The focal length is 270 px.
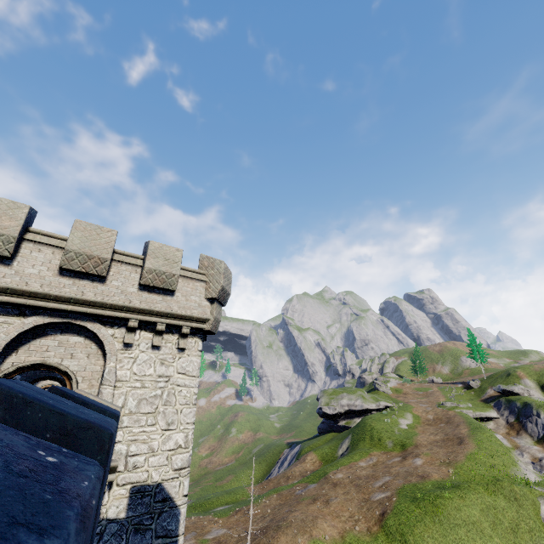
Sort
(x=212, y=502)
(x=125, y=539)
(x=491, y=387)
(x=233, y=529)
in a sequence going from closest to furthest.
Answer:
(x=125, y=539) → (x=233, y=529) → (x=212, y=502) → (x=491, y=387)

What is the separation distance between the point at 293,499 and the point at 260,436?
5320cm

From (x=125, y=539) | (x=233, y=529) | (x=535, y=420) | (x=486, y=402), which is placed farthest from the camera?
(x=486, y=402)

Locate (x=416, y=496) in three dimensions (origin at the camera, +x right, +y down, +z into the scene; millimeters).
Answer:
(12038, 18675, 22594)

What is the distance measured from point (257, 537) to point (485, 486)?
18857mm

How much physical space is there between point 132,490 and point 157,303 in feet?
20.1

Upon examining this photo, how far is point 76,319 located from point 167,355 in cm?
336

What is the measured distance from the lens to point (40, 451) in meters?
1.18

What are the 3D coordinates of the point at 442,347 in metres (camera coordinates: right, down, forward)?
(49.81, 21.99, 79.50)

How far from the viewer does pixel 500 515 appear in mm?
20172

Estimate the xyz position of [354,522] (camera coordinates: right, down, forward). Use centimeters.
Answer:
(685, 2068, 2247)

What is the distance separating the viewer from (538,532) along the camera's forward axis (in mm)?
19312

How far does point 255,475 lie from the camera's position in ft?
183

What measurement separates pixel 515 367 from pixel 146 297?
2744 inches

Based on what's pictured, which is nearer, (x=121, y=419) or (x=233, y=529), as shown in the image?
(x=121, y=419)

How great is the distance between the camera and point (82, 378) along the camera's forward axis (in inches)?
362

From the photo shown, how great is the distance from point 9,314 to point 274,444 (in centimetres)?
6863

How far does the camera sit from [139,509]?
870 cm

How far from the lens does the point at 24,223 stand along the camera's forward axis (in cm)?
865

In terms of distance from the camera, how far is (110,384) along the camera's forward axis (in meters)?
9.19

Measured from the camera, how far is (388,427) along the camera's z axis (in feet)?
126

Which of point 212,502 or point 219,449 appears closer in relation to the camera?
point 212,502

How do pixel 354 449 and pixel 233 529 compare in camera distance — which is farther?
pixel 354 449
